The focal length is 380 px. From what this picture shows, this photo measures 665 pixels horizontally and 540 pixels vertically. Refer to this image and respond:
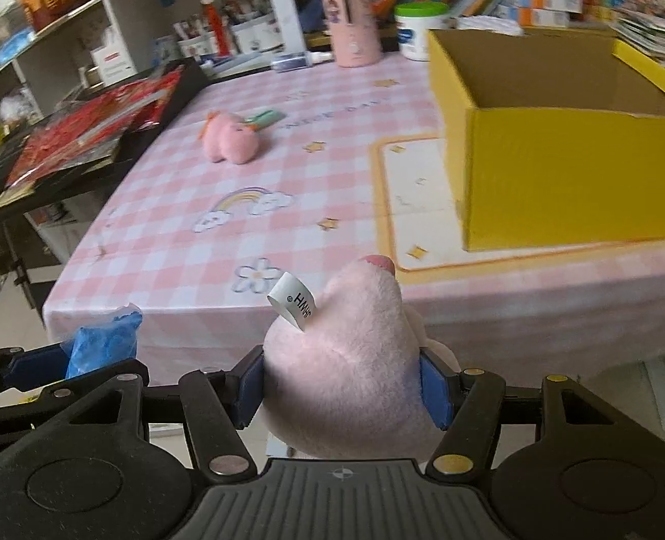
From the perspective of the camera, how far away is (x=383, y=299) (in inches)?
4.78

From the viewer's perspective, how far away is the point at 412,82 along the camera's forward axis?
0.517 metres

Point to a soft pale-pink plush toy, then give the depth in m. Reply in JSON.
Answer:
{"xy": [349, 359], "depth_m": 0.111}

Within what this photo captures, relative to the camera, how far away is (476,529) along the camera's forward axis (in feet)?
0.136

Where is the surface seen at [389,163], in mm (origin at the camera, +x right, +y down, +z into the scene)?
(58, -110, 378)

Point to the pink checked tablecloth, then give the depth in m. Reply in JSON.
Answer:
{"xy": [303, 170], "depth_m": 0.399}

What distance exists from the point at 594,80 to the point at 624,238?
0.740ft

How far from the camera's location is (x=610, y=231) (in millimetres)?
244

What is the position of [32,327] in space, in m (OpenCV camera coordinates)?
(-1.342, 0.264, 1.308)

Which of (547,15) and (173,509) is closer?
(173,509)

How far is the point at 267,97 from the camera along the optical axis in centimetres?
58.3

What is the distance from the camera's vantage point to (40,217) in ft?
3.753

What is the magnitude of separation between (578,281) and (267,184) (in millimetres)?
310

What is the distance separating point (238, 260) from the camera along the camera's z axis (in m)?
0.323

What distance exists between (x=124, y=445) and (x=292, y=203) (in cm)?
31.8

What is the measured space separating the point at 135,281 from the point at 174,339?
70 mm

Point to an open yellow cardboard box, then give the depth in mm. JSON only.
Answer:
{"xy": [584, 149], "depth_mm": 196}

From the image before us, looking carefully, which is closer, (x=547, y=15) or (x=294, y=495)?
(x=294, y=495)

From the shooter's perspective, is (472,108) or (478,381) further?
(472,108)

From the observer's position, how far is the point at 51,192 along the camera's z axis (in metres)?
0.540
